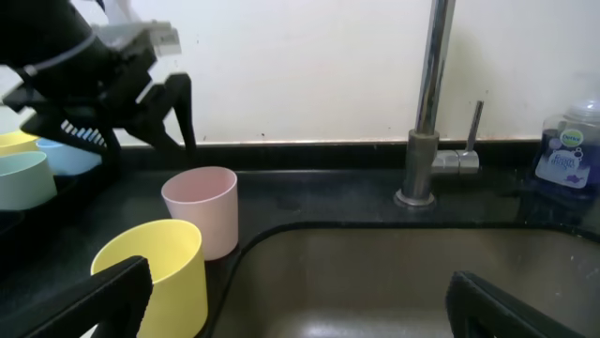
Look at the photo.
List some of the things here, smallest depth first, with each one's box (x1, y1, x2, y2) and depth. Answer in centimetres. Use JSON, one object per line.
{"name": "yellow cup", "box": [91, 220, 207, 338], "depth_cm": 22.5}
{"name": "black tray", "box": [0, 163, 119, 279], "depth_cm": 35.3}
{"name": "pink cup", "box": [161, 167, 238, 260], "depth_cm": 36.2}
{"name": "light green cup", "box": [0, 151, 57, 210], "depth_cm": 37.7}
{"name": "metal faucet", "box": [396, 0, 483, 207], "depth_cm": 39.4}
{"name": "sink basin", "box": [213, 229, 600, 338], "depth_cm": 42.1}
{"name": "soap bottle", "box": [532, 95, 600, 202], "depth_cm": 42.5}

